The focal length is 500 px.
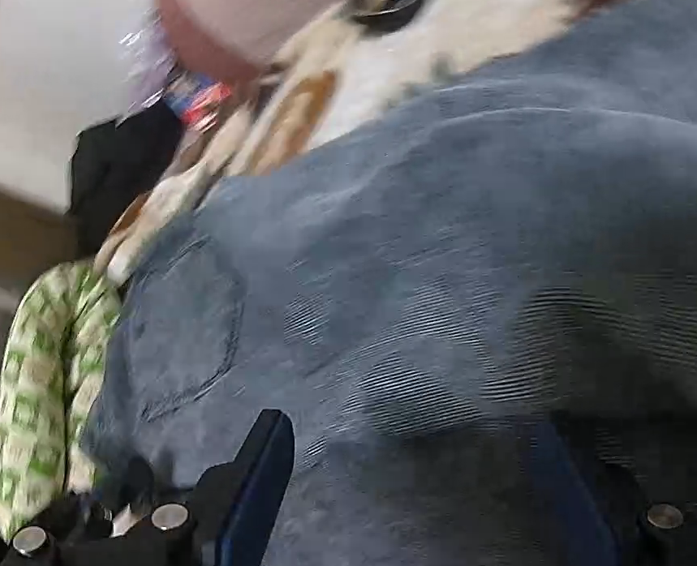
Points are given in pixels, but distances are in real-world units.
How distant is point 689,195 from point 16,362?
24.48 inches

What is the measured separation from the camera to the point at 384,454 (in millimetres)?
168

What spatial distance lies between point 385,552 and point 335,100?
280 millimetres

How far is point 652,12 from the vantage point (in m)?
0.116

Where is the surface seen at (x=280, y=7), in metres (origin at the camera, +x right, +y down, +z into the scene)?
(-0.072, -0.260, 0.420)

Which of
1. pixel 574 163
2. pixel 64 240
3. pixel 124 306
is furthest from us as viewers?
pixel 64 240

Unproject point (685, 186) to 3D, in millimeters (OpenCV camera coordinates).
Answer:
(71, -21, 87)

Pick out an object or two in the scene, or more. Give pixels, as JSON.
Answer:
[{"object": "jeans", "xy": [577, 222]}]

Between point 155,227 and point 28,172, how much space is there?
0.889 m

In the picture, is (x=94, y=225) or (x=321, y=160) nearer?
(x=321, y=160)

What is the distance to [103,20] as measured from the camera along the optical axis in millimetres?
741

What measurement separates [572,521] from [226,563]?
0.204 feet

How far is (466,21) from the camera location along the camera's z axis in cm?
24.0

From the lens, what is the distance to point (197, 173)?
1.659 ft

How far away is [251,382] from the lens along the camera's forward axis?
257 millimetres

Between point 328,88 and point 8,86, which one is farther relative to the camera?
point 8,86

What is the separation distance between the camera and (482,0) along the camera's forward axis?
23.4 centimetres

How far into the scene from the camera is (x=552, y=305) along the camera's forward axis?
0.120 m
